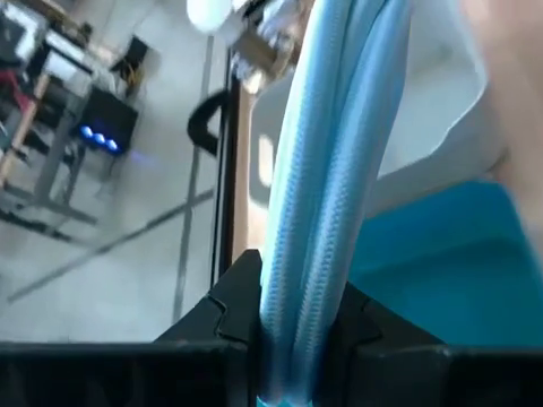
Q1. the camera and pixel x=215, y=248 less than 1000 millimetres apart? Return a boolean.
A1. True

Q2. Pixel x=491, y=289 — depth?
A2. Approximately 242 millimetres

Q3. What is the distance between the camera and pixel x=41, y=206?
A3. Approximately 3378 millimetres

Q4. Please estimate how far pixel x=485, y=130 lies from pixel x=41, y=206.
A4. Approximately 3919 millimetres

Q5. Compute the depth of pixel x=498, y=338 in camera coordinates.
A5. Approximately 230 millimetres

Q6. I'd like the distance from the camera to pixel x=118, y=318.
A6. Approximately 2442 millimetres

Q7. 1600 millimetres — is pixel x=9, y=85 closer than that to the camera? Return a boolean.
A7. False

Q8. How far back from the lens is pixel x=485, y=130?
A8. Approximately 237 millimetres

